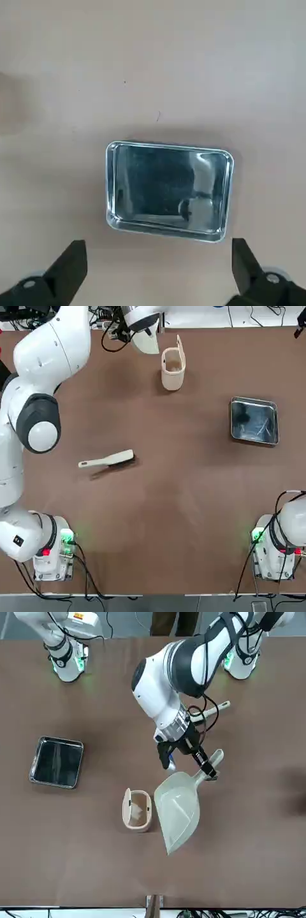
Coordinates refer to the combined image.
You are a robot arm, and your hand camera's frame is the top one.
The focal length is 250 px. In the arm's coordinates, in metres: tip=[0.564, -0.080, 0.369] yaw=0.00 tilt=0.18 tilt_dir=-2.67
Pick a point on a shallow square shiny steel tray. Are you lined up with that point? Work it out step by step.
Shallow square shiny steel tray: pixel (168, 189)
Spot straight below the gripper: (199, 145)
Gap right in the image ~ -0.067 m
Gap up in the image ~ -0.097 m
Image right, in the arm's axes = (cos(yaw), sin(yaw)) = (cos(0.00), sin(0.00)) = (1.000, 0.000)
Image up, in the arm's axes = (-sin(yaw), cos(yaw)) = (0.000, 1.000)
Move = gap right * image right + gap up * image up = -0.067 * (1.000, 0.000) + (-0.097) * (0.000, 1.000) = (-0.067, -0.097) m
New position = tip + move = (0.564, -0.080) + (-0.067, -0.097) = (0.497, -0.177) m
Distance to move = sqrt((-0.067)**2 + (-0.097)**2) = 0.118 m
Lined up (within 0.02 m)? 0.118 >= 0.02, so no
